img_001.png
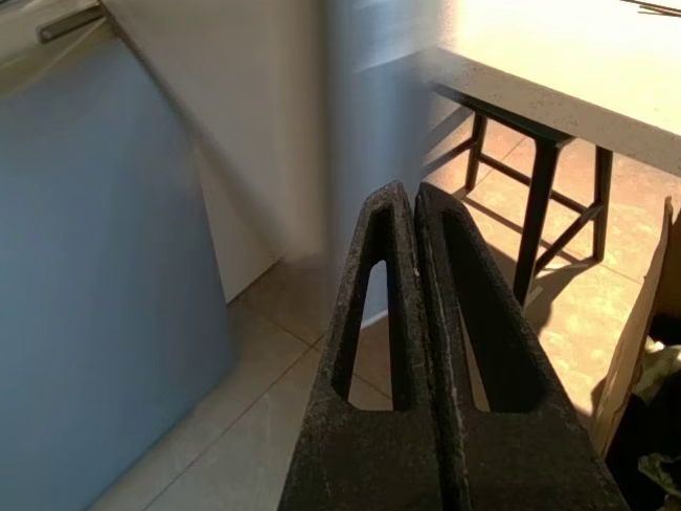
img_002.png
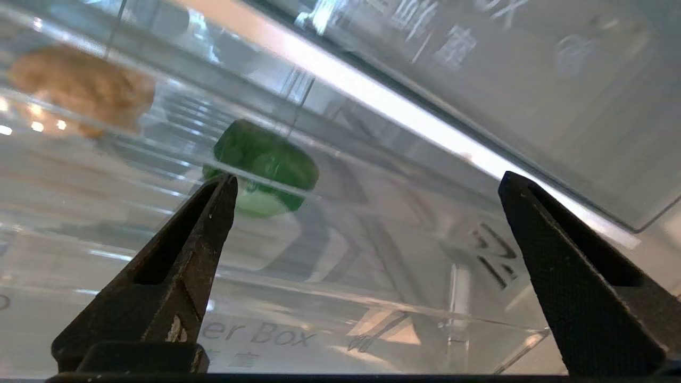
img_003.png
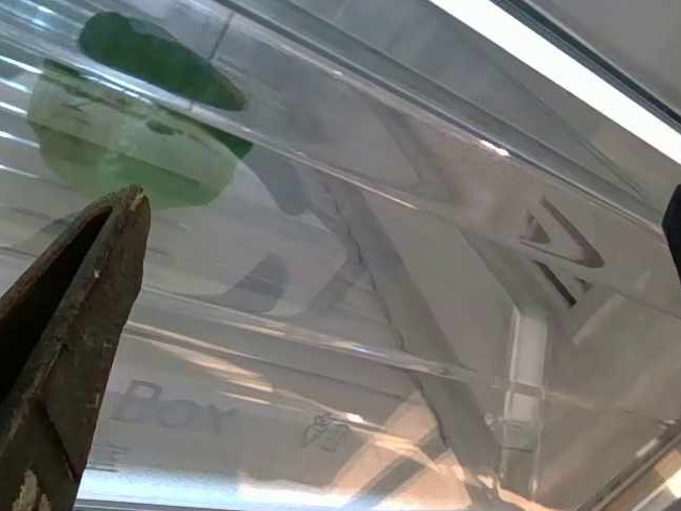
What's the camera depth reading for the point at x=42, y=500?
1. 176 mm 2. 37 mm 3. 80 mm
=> 3
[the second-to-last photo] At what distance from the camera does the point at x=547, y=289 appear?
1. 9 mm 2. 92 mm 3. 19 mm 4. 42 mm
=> 2
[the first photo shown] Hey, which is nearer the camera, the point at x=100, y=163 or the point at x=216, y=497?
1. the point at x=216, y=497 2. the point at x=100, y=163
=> 2
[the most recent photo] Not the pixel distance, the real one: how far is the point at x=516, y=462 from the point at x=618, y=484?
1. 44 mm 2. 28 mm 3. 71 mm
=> 1
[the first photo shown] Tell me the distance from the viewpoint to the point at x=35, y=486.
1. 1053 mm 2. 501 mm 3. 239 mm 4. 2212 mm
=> 1
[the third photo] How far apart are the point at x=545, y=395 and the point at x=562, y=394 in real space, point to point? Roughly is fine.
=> 8 mm.
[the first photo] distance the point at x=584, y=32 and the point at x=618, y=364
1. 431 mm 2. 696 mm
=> 2
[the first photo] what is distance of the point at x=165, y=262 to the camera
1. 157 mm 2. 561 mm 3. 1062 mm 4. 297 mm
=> 3
